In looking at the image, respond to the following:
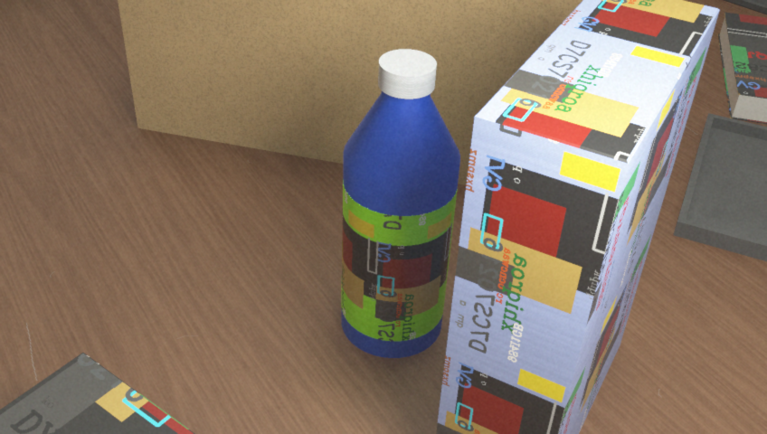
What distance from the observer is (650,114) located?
1.077 feet

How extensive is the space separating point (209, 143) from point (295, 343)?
9.55 inches

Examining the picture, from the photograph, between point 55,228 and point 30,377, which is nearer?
point 30,377

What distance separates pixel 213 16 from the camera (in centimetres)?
64.9

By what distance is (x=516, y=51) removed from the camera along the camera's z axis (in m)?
0.606

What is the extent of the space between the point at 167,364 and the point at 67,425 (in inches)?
4.58

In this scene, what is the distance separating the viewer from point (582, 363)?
1.274ft

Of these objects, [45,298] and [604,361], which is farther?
[45,298]

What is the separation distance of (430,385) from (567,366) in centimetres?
16.3

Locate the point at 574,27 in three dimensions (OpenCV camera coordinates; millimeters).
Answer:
(86, -85, 387)

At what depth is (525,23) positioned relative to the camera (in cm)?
59.3

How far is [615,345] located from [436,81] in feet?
0.772

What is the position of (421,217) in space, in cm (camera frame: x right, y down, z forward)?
(2.1, 0.0, 46.9)

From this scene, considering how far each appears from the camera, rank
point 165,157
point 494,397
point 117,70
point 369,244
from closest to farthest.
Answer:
1. point 494,397
2. point 369,244
3. point 165,157
4. point 117,70

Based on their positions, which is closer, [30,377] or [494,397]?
[494,397]

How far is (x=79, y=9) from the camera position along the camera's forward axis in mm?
910

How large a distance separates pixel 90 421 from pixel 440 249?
20.7 centimetres

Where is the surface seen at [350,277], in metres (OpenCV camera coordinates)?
(-0.020, 0.036, 0.512)

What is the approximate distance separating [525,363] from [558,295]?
46 millimetres

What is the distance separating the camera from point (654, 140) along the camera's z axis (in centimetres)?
34.9

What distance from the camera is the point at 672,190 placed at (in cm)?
69.0

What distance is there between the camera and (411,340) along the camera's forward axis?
52.8cm

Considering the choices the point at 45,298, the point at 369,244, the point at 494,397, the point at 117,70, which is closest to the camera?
the point at 494,397
